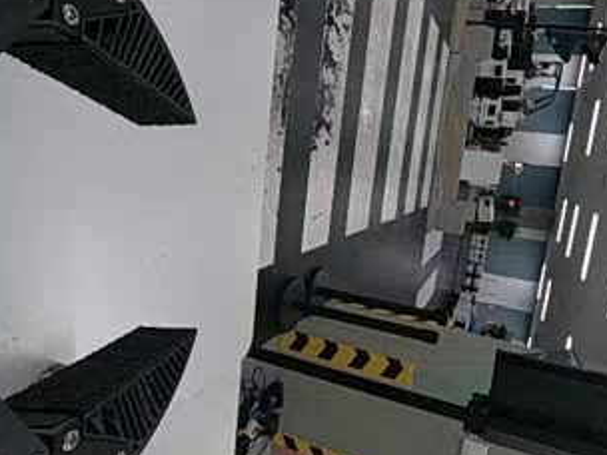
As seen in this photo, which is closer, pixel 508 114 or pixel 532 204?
pixel 508 114

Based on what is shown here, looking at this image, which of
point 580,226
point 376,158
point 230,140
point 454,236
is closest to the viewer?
point 230,140

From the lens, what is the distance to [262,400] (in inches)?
95.80

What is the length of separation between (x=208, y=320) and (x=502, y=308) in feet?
47.75

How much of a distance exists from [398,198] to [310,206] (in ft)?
7.19

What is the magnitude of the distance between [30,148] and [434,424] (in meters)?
2.34

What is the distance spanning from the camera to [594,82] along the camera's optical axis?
9785 mm

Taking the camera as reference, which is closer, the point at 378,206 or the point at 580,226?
the point at 378,206

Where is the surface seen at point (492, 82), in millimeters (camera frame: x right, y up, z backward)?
(3743, 2883, -8233)

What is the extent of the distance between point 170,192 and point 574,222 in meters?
10.73

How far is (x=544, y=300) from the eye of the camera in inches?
466.70

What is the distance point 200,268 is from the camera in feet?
1.96

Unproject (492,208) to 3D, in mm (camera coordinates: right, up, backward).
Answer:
(5720, 579, -12641)

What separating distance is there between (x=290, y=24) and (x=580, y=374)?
1.93 metres

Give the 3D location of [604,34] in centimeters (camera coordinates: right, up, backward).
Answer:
(377.9, 243.7, -505.3)

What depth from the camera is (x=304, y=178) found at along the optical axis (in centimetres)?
252.4

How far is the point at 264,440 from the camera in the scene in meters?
2.45

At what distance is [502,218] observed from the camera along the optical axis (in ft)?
43.83

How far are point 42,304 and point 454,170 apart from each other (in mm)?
7374

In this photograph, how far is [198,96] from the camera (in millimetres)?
534

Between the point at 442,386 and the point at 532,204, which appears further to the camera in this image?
the point at 532,204

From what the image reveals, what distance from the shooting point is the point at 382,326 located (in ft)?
7.60

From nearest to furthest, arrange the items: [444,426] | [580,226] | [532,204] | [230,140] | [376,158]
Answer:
1. [230,140]
2. [444,426]
3. [376,158]
4. [580,226]
5. [532,204]
